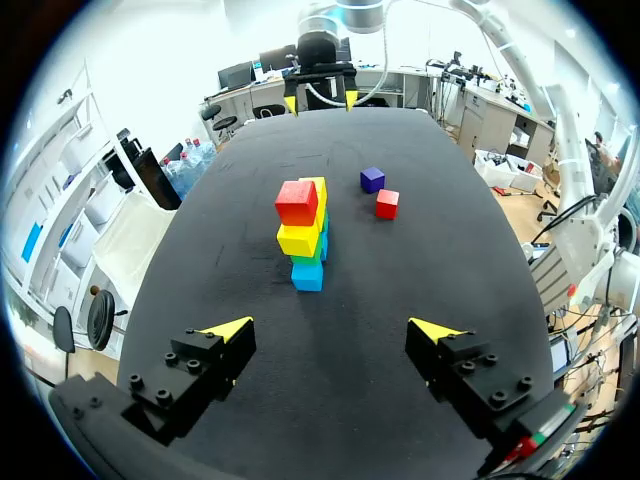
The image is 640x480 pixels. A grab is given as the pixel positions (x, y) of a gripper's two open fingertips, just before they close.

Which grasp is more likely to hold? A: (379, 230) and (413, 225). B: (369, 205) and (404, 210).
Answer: B

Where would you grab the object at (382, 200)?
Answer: [[370, 205], [402, 211]]

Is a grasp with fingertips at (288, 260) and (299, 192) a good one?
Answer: Yes

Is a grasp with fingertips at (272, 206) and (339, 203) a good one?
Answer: Yes

